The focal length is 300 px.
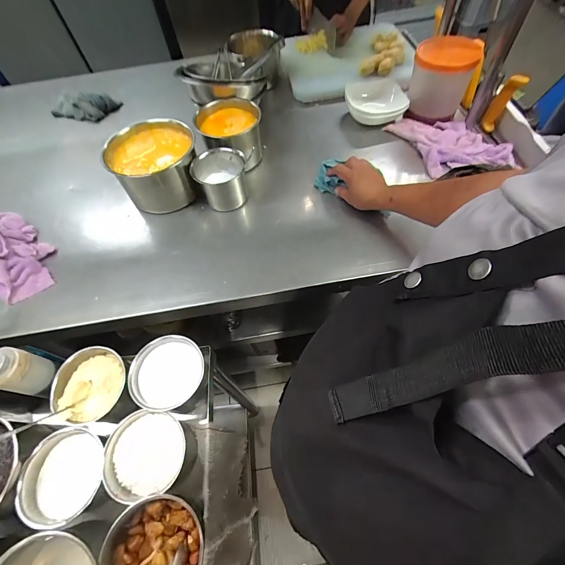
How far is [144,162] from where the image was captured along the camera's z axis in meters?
0.67

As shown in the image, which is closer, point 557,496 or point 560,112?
point 557,496

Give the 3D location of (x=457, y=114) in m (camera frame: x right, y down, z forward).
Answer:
(0.486, -0.467, 0.836)

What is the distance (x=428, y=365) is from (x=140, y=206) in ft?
2.27

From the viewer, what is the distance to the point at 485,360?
0.14 m

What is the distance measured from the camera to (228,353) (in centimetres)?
110.7

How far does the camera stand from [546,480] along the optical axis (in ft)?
0.42

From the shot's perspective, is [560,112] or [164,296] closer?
[164,296]

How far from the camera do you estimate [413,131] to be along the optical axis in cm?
77.9

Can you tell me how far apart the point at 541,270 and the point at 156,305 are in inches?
22.18

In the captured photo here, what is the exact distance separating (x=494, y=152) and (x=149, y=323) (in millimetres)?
863

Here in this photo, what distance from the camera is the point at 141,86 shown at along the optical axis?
912 mm

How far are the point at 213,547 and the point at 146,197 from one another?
0.65 meters

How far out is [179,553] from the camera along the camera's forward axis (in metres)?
0.39

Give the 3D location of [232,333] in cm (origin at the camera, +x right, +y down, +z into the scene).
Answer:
(-14.3, 14.7, 85.9)

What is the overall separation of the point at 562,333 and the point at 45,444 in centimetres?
60.2

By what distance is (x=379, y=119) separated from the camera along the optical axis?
81.6 centimetres

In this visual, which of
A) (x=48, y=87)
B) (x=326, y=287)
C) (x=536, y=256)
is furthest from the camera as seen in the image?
(x=48, y=87)

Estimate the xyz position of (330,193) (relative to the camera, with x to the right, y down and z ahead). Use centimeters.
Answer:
(11.1, -20.8, 70.0)

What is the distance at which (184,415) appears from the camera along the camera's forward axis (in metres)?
0.55

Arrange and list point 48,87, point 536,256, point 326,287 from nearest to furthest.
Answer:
point 536,256
point 326,287
point 48,87

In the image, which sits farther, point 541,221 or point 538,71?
point 538,71

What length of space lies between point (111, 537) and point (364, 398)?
0.42 metres
